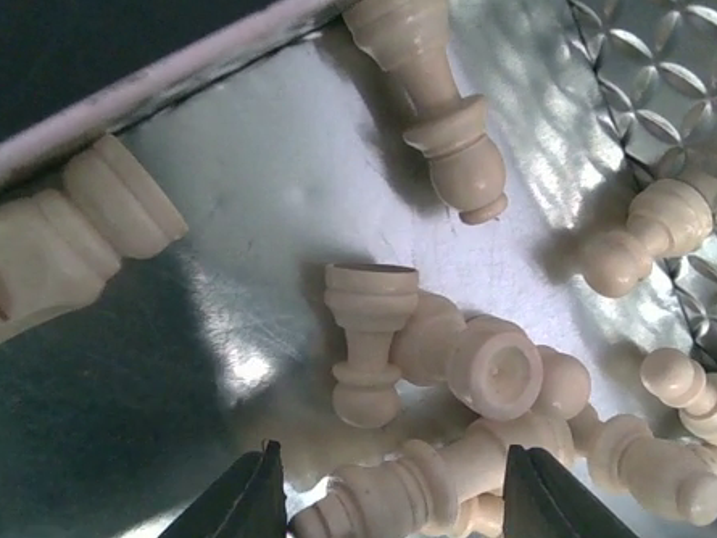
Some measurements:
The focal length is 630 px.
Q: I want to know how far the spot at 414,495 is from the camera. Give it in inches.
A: 4.0in
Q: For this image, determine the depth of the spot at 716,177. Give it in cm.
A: 12.1cm
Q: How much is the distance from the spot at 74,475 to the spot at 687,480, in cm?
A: 9.9cm
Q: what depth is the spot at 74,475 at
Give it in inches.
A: 3.9in
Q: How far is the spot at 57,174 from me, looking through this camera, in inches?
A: 3.3in
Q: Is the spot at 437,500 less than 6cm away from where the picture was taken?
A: nope
